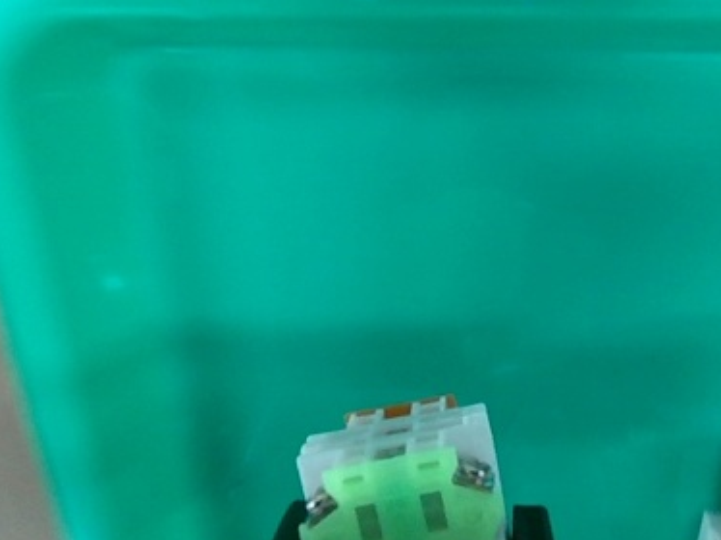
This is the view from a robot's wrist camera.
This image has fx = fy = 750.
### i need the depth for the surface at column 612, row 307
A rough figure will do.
Depth: 0.19 meters.

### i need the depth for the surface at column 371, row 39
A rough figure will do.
Depth: 0.17 meters.

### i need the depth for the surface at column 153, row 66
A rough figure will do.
Depth: 0.19 meters.

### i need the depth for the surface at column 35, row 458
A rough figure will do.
Depth: 0.26 meters.

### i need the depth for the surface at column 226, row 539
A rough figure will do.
Depth: 0.25 meters.

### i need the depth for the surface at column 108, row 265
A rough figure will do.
Depth: 0.20 meters.

